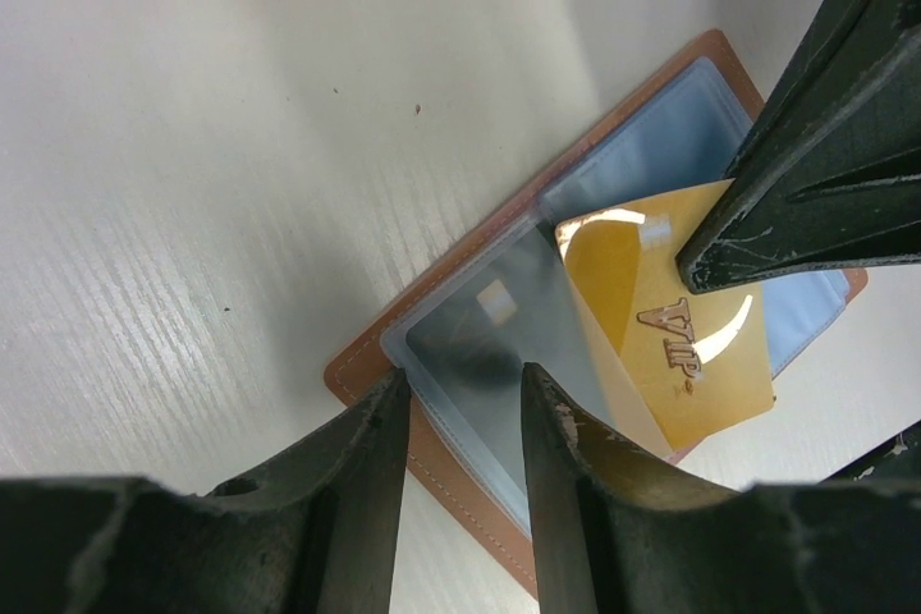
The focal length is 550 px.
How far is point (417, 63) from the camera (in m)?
0.146
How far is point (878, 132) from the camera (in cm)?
11.8
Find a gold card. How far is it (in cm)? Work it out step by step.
Location: (686, 338)
Opposite edges: (607, 339), (759, 294)
Apparent size = sqrt((759 - 607)^2 + (339 - 294)^2) = 159 px
Physical size ≈ 4.9 cm
Depth = focal length * physical size / apparent size = 550 * 4.9 / 159 = 16.9 cm
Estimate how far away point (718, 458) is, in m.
0.193
